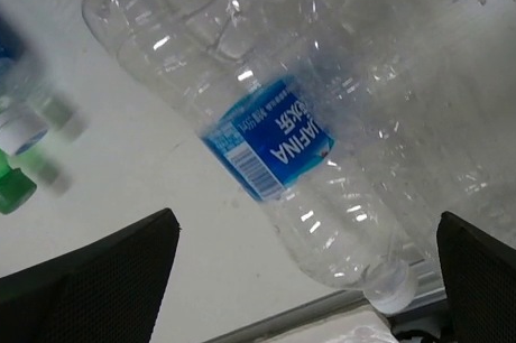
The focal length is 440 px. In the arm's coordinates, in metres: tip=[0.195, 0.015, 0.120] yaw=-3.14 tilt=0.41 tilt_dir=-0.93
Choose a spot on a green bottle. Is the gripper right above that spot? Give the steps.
Green bottle: pixel (3, 187)
Where the gripper would land: (366, 95)
Offset right in the picture ~ -0.249 m
Offset up in the picture ~ -0.084 m
Picture right, in the arm's axes = (cos(yaw), sin(yaw)) = (cos(-3.14), sin(-3.14)) = (-1.000, -0.002)
Picture up, in the arm's axes = (-sin(yaw), cos(yaw)) = (0.002, -1.000)
Move = offset right * picture right + offset up * picture up = -0.249 * (-1.000, -0.002) + (-0.084) * (0.002, -1.000) = (0.249, 0.084) m
Goal = tip + move = (0.195, 0.015) + (0.249, 0.084) = (0.444, 0.099) m
Length of the move = sqrt(0.249**2 + 0.084**2) = 0.263 m
Lined up (within 0.02 m)? 0.263 >= 0.02, so no
